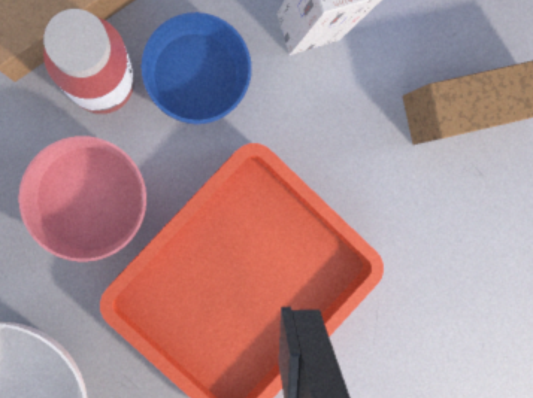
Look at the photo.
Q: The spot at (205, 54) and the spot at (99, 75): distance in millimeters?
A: About 95 millimetres
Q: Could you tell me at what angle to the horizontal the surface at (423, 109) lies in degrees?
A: About 90 degrees
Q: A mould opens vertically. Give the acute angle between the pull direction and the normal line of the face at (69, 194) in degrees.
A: About 0 degrees
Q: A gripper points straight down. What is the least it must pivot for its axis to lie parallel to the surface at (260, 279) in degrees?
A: About 90 degrees
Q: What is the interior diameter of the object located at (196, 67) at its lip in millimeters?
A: About 63 millimetres
